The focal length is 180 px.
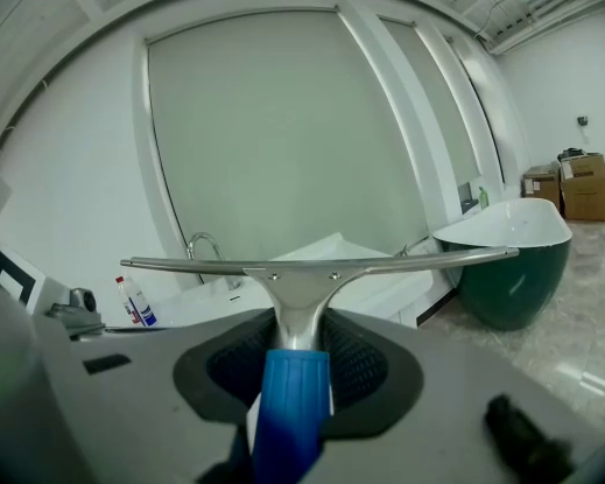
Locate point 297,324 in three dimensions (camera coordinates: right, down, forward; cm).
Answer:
(-0.2, 4.5, 9.1)

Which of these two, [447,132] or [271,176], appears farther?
[447,132]

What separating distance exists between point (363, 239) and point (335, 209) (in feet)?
0.899

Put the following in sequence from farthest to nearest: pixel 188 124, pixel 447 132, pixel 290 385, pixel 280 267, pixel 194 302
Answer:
pixel 447 132, pixel 188 124, pixel 194 302, pixel 280 267, pixel 290 385

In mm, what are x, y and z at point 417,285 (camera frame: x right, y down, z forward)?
(245, 96, 338)

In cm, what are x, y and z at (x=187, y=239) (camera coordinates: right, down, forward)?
(-63.0, -0.1, 86.0)

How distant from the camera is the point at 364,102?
952 mm

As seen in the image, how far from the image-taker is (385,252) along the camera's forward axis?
1.151 metres

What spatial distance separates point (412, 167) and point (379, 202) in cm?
41.5

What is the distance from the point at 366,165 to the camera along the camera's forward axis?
1.023 metres

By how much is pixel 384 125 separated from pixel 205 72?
4.056 ft

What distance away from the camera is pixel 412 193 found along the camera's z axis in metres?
1.134

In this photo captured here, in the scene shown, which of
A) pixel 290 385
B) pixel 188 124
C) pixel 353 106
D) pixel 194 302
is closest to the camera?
pixel 290 385

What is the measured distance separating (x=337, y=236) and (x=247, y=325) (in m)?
0.754

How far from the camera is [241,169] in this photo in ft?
2.857

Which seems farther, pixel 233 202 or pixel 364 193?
pixel 364 193

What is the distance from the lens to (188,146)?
0.781m

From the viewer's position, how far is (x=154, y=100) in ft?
2.194

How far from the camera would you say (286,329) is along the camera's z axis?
0.091 meters

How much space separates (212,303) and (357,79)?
159.9 cm

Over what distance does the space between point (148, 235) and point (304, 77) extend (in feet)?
4.162

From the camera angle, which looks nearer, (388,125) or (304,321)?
(304,321)

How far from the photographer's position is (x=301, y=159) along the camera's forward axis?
931mm
